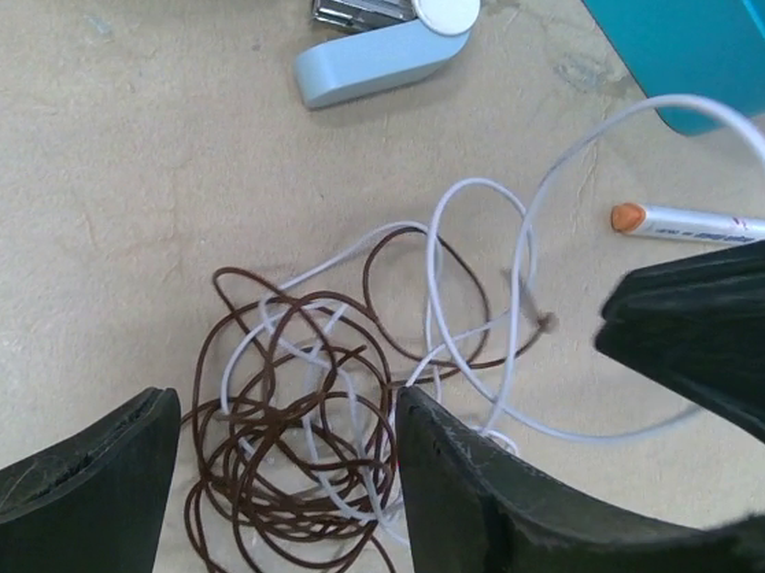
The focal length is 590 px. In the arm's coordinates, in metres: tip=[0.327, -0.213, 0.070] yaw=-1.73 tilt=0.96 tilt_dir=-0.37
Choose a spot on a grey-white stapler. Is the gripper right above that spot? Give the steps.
Grey-white stapler: at (384, 36)
Spot straight below the gripper: (244, 389)
Offset right in the picture ≈ 0.040 m
Offset up in the picture ≈ 0.119 m
Picture right, in the arm's axes = (cos(yaw), sin(yaw)) = (cos(-1.73), sin(-1.73)) = (-0.159, -0.987)
Picture up, in the arm's axes = (-sin(yaw), cos(yaw)) = (0.987, -0.159)
Move = offset right * picture right + offset up * picture up = 0.040 * (-0.159, -0.987) + 0.119 * (0.987, -0.159) = (0.111, -0.058) m
Target = tip + move = (0.327, -0.213) + (0.111, -0.058) = (0.438, -0.271) m
Distance to move = sqrt(0.111^2 + (-0.058)^2) = 0.125 m
Lined up (within 0.02 m)? 0.125 >= 0.02, so no
